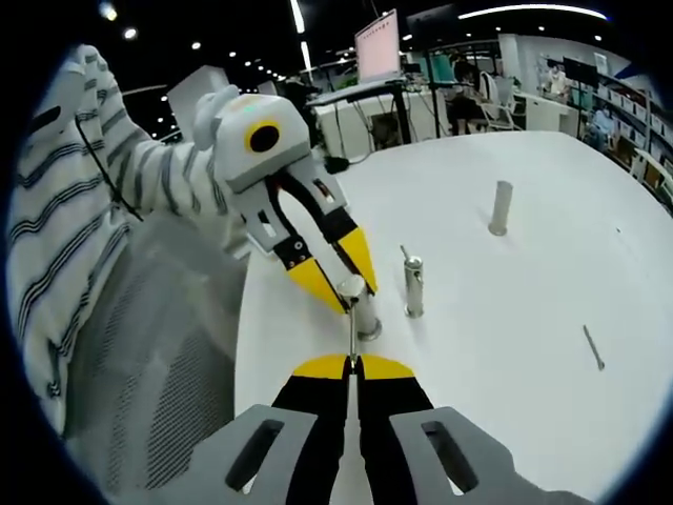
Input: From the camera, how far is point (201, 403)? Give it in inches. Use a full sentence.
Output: The z-distance from the camera to point (201, 403) is 6.2 in.
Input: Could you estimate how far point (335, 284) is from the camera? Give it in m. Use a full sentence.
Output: The z-distance from the camera to point (335, 284) is 0.241 m.
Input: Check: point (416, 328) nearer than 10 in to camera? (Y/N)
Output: Y
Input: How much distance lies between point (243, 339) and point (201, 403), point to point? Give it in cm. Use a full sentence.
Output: The distance of point (243, 339) from point (201, 403) is about 9.3 cm.
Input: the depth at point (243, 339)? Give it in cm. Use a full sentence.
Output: Point (243, 339) sits 21.4 cm from the camera.
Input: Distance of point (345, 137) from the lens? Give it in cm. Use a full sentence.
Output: The depth of point (345, 137) is 177.9 cm.
